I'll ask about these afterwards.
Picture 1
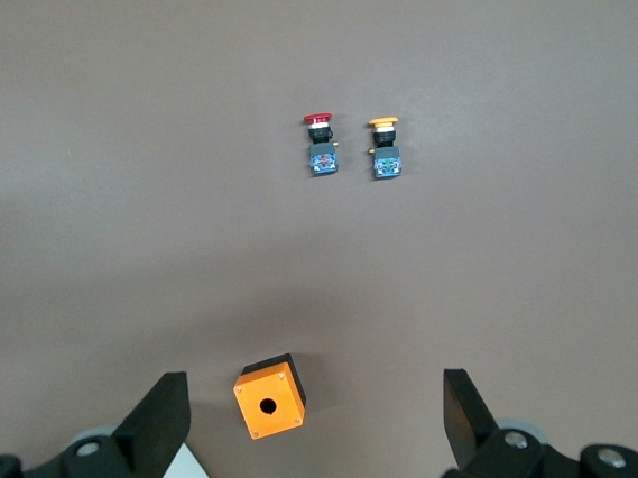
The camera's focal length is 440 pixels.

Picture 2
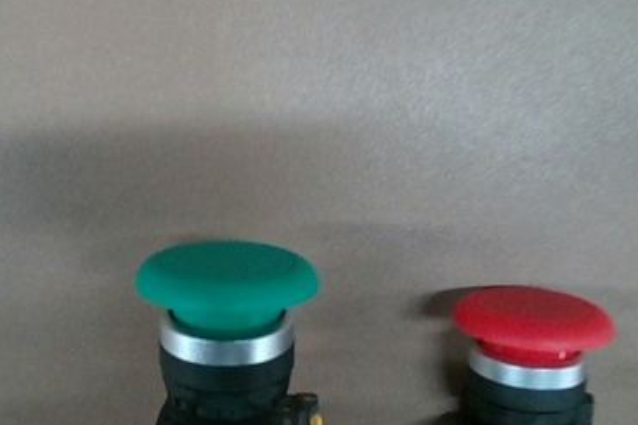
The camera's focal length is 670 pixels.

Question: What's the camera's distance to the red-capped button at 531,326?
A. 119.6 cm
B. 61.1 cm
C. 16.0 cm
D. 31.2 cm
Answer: C. 16.0 cm

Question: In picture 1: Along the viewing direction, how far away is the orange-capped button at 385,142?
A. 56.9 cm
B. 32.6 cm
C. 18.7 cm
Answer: A. 56.9 cm

